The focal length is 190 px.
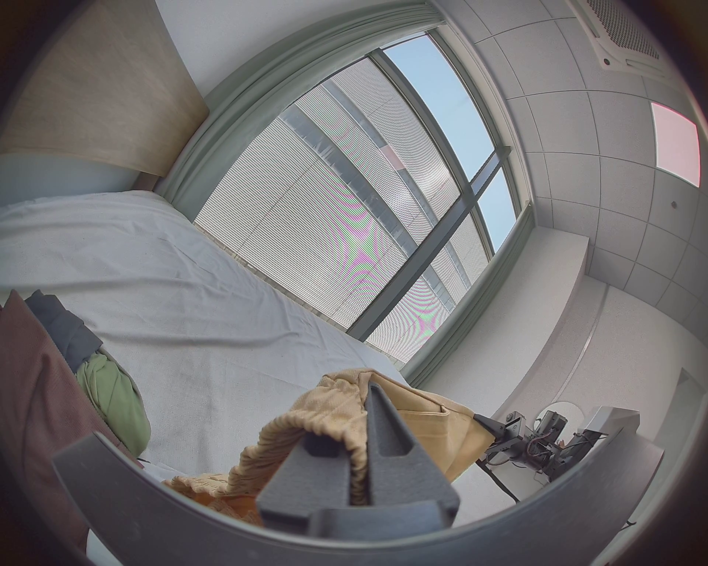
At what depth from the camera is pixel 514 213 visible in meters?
2.029

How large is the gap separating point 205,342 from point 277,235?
85.2cm

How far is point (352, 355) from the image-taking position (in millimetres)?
1016

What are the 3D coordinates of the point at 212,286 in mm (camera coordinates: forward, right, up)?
(535, -459, -11)

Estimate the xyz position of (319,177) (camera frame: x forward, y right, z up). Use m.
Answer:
(1.062, -0.207, 0.644)

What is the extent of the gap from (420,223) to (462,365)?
4.989 feet

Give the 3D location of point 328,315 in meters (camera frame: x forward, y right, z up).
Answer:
(1.419, -0.192, -0.238)

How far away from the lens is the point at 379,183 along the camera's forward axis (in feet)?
4.062

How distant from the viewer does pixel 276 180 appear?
0.963m

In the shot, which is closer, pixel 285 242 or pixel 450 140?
pixel 285 242

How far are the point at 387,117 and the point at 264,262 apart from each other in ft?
4.303

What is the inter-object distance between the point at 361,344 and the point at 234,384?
3.682ft

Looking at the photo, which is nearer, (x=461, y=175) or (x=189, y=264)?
(x=189, y=264)

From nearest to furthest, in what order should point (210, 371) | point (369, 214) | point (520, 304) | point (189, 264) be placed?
point (210, 371) → point (189, 264) → point (369, 214) → point (520, 304)

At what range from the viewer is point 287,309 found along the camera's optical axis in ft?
2.972

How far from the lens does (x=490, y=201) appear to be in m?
1.731

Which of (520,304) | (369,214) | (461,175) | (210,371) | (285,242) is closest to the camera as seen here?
(210,371)

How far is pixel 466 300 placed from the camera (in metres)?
1.766

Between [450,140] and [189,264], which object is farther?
[450,140]

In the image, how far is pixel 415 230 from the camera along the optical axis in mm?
1506

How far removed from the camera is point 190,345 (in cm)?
30.3

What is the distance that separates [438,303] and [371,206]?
1138mm

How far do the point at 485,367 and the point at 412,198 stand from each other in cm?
176.6
